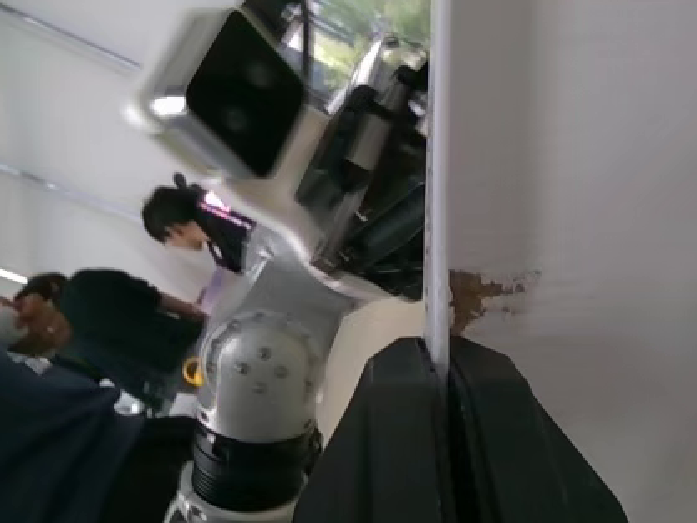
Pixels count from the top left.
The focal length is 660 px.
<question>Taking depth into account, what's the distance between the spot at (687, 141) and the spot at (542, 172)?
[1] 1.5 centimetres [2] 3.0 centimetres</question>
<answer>2</answer>
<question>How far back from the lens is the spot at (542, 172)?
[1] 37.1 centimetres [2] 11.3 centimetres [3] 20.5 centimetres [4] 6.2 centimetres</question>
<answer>2</answer>
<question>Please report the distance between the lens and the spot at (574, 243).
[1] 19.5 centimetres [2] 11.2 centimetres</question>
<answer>2</answer>
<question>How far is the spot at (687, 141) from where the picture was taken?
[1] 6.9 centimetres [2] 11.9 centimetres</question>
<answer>2</answer>
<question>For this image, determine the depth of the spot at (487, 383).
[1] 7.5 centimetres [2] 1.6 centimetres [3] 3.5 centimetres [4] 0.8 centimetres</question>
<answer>1</answer>
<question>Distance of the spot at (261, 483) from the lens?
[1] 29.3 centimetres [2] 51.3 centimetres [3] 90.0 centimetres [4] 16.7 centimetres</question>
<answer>1</answer>
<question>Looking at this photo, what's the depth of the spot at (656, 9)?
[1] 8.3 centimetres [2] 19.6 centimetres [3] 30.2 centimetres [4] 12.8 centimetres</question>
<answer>4</answer>
